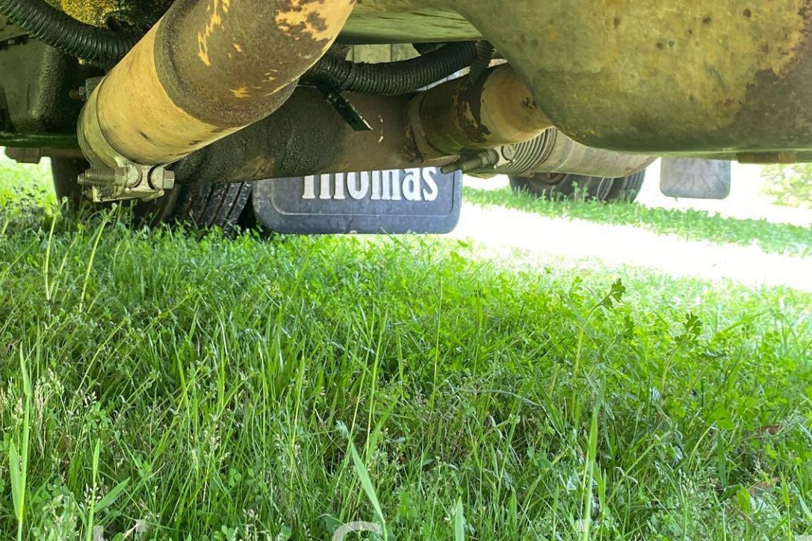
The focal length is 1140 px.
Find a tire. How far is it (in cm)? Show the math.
Location: (166, 207)
Edge pixels: (55, 186), (244, 213)
Span in pixels = √((244 − 55)² + (213 − 186)²) = 191 px
Physical span ≈ 50.4 cm
Depth = focal length × physical span ÷ span in pixels = 1140 × 50.4 ÷ 191 = 300.8 cm
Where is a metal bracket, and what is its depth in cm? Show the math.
Location: (127, 181)
Edge pixels: (80, 184), (172, 179)
Span in pixels = √((172 − 80)² + (184 − 179)²) = 92 px
Physical span ≈ 12.9 cm
Depth = focal length × physical span ÷ span in pixels = 1140 × 12.9 ÷ 92 = 159.8 cm
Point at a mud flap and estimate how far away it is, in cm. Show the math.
Location: (361, 203)
Edge pixels: (253, 206), (461, 200)
Span in pixels = √((461 − 253)² + (206 − 200)²) = 208 px
Physical span ≈ 50.4 cm
Depth = focal length × physical span ÷ span in pixels = 1140 × 50.4 ÷ 208 = 276.2 cm
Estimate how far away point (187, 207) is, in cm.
298.6
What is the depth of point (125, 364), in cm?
155.6
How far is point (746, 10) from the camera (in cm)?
99.4
